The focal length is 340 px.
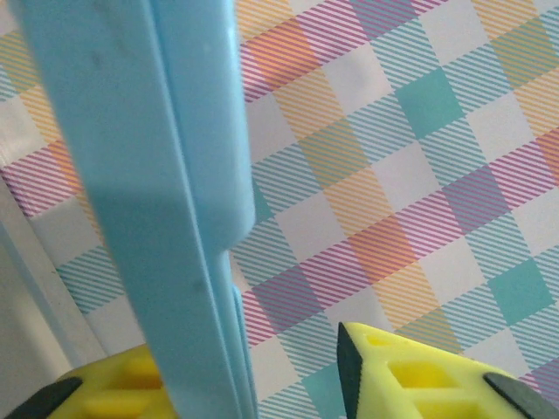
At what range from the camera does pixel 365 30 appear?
540 millimetres

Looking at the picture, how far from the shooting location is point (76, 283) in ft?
1.770

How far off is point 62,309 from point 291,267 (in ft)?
1.138

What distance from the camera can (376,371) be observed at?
66mm

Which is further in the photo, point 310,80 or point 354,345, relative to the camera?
point 310,80

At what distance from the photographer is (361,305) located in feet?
1.846

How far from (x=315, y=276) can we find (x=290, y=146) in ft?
0.700

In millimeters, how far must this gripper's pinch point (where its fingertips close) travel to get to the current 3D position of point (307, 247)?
465

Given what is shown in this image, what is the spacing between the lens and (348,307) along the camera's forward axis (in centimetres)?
56.2

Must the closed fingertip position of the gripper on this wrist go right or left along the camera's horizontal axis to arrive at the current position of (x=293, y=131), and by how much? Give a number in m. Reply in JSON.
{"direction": "right", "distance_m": 0.028}

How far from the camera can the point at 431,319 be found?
22.40 inches

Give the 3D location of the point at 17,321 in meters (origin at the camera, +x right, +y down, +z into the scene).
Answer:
(-0.170, 0.073, 0.224)

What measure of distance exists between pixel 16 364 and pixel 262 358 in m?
0.394

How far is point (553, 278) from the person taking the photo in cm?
57.2

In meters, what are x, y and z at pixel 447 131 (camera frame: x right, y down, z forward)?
(0.279, -0.129, 0.553)

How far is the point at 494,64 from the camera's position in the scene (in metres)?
0.549

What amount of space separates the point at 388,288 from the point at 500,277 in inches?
7.52

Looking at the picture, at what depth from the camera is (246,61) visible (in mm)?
537

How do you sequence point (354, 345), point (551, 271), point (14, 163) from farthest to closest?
point (551, 271) → point (14, 163) → point (354, 345)

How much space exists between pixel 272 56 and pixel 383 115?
200mm

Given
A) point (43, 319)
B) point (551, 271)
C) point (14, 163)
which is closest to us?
point (43, 319)

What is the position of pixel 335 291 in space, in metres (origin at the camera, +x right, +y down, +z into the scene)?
(0.099, 0.131, 0.560)

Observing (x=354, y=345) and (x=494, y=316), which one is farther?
(x=494, y=316)

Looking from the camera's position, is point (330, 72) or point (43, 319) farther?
point (330, 72)

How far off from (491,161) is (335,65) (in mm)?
298

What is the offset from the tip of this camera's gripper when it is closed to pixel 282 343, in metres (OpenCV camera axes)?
(0.010, 0.182, 0.468)

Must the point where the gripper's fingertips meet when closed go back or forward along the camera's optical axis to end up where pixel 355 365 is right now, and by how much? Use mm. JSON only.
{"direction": "back", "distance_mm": 18}
